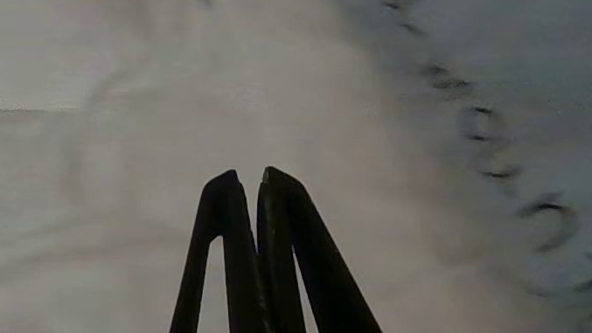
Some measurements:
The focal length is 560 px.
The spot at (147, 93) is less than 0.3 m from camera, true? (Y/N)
N

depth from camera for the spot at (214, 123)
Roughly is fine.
0.41 m

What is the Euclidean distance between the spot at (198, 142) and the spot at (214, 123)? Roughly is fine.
0.02 m

